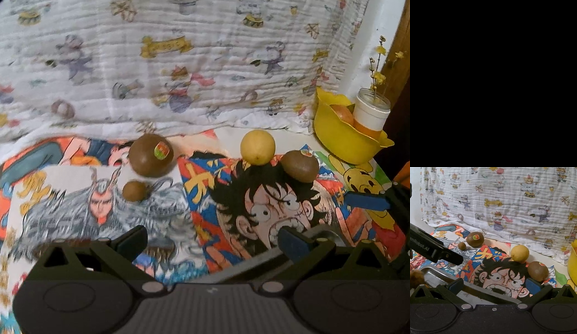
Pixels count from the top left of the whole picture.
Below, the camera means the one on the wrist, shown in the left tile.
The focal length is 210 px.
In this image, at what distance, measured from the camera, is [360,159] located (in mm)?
349

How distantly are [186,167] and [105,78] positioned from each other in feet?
0.557

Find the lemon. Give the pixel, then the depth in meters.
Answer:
[256,147], 0.295 meters

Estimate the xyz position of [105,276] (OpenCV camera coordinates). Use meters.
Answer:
(-0.036, 0.039, 0.060)

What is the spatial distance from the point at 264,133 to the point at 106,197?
0.240m

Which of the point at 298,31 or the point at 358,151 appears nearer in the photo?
the point at 298,31

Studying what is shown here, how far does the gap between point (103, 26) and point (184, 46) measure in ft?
0.375

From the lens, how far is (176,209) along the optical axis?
24.1 cm

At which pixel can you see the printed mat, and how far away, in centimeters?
(72, 196), 21.7 centimeters

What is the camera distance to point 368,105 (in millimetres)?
291

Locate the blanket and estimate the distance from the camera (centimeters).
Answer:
(183, 54), 25.4 centimeters

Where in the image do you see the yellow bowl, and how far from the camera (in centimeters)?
[345,141], 33.6 centimeters

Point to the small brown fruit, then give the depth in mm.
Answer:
(134, 191), 229 mm

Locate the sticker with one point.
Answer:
(162,151)

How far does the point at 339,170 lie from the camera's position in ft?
1.191

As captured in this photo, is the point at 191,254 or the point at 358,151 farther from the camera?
the point at 358,151

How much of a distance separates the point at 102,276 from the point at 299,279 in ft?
0.233

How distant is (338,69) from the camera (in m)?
0.377

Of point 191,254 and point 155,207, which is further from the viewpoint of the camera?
point 155,207

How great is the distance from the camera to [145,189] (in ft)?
0.777

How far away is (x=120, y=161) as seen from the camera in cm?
27.2

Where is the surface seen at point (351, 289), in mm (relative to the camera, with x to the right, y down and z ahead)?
(46, 38, 43)

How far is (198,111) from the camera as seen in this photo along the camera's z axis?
1.098ft
